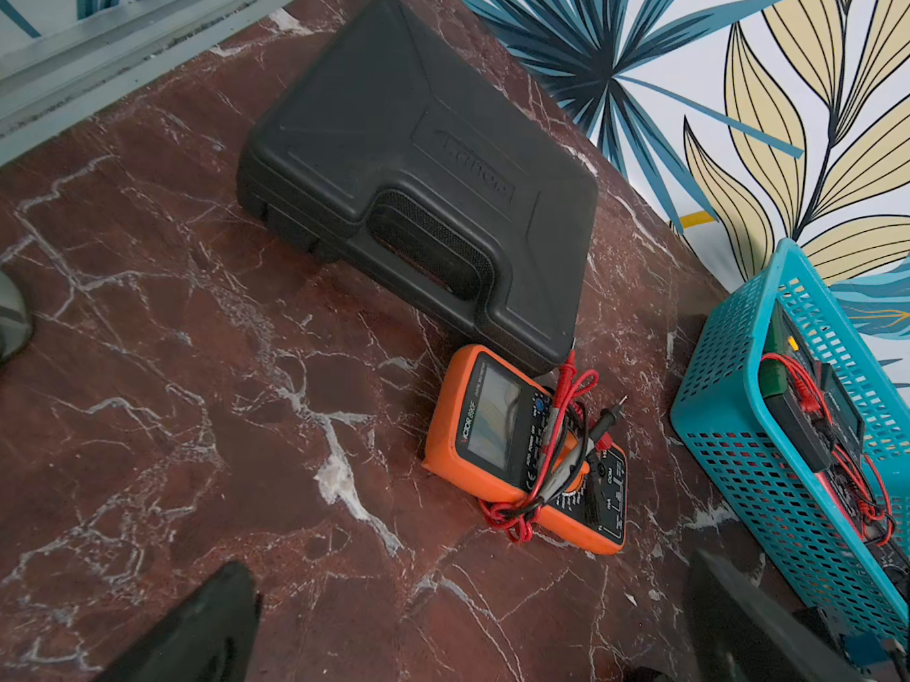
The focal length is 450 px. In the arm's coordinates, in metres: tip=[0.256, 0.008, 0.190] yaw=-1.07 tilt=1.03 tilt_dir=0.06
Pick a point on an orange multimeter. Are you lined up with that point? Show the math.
Orange multimeter: at (488, 433)
Where the gripper would land, going straight down: (271, 554)
Offset right in the image ≈ 0.104 m
Offset up in the image ≈ 0.061 m
Image right, in the arm's axes = (cos(yaw), sin(yaw)) = (cos(-1.07), sin(-1.07)) = (0.480, -0.877)
Image up, in the arm's axes = (-sin(yaw), cos(yaw)) = (0.877, 0.480)
Move = offset right × image right + offset up × image up = 0.104 × (0.480, -0.877) + 0.061 × (0.877, 0.480) = (0.103, -0.062) m
New position = tip + move = (0.256, 0.008) + (0.103, -0.062) = (0.359, -0.054) m
Distance to move = √(0.103² + (-0.062)²) = 0.120 m
Lined up (within 0.02 m)? 0.120 ≥ 0.02, so no
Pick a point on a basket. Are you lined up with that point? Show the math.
Basket: at (720, 417)
Where the gripper would land, going straight down: (271, 554)
Offset right in the image ≈ 0.331 m
Offset up in the image ≈ 0.094 m
Image right, in the arm's axes = (cos(yaw), sin(yaw)) = (cos(-1.07), sin(-1.07)) = (0.480, -0.877)
Image up, in the arm's axes = (-sin(yaw), cos(yaw)) = (0.877, 0.480)
Move = offset right × image right + offset up × image up = 0.331 × (0.480, -0.877) + 0.094 × (0.877, 0.480) = (0.241, -0.245) m
New position = tip + move = (0.256, 0.008) + (0.241, -0.245) = (0.497, -0.237) m
Distance to move = √(0.241² + (-0.245)²) = 0.344 m
Lined up (within 0.02 m)? 0.344 ≥ 0.02, so no
